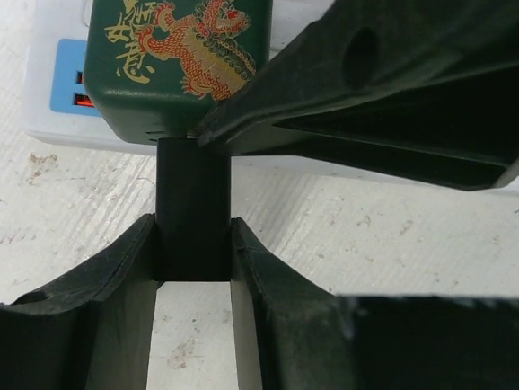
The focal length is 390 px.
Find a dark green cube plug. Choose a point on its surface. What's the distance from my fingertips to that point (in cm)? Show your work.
Where the fingertips would meet: pixel (193, 223), depth ≈ 14.9 cm
Dark green cube plug: pixel (179, 37), depth ≈ 11.5 cm
Ahead = object depth - fingertip depth = 11.5 - 14.9 = -3.4 cm
Right of the fingertips ≈ -0.3 cm
Down from the fingertips ≈ -5.9 cm
Distance = √(ahead² + right² + down²) = √((-3.4)² + (-0.3)² + (-5.9)²) = 6.8 cm
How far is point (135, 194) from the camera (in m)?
0.216
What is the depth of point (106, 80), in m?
0.114
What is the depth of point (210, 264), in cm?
12.5
